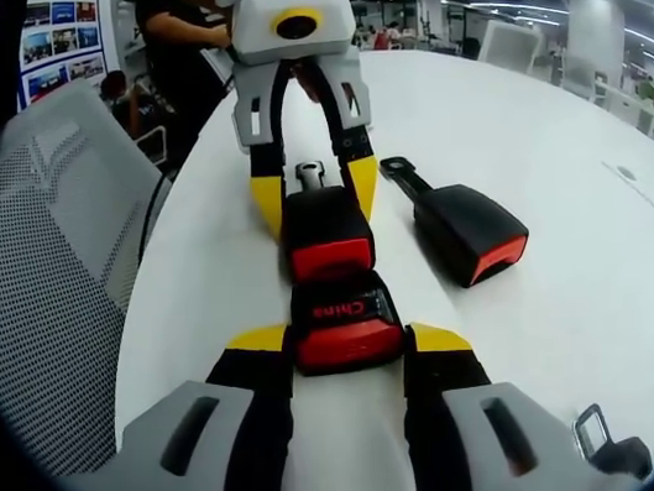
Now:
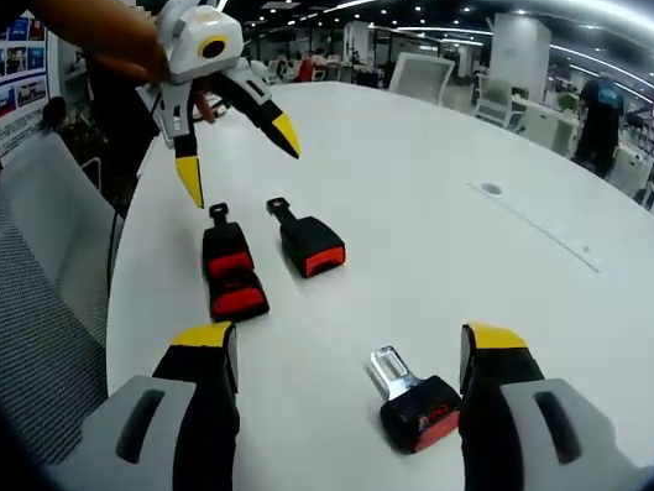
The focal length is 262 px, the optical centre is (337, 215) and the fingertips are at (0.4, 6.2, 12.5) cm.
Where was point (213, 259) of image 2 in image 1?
[302, 245]
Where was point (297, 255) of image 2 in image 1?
[459, 251]
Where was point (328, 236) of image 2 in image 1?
[505, 220]
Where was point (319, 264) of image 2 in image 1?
[491, 264]
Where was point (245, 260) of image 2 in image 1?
[363, 254]
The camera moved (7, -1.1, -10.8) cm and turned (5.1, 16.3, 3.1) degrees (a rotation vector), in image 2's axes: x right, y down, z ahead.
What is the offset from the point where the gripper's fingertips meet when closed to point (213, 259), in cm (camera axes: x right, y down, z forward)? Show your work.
Same point in image 1: (302, 245)
Lens distortion: too large to triangulate
Depth ≈ 23.2 cm
Right of the camera ≈ -12.1 cm
Down from the camera ≈ 4.3 cm
From the fingertips = (right, down, depth) - fingertips = (-12.1, 4.3, 23.2) - (0.4, 6.2, 12.5) = (-12.5, -1.9, 10.7) cm
Would the fingertips close on that exact spot? no
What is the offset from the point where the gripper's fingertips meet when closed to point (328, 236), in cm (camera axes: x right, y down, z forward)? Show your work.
Same point in image 1: (505, 220)
Lens distortion: too large to triangulate
Depth ≈ 26.6 cm
Right of the camera = (x - centre x) * depth / focal length = (328 - 337) * 26.6 / 262 = -0.9 cm
Down from the camera = (y - centre y) * depth / focal length = (236 - 215) * 26.6 / 262 = 2.1 cm
From the fingertips = (right, down, depth) - fingertips = (-0.9, 2.1, 26.6) - (0.4, 6.2, 12.5) = (-1.3, -4.1, 14.1) cm
Would the fingertips close on that exact spot? no
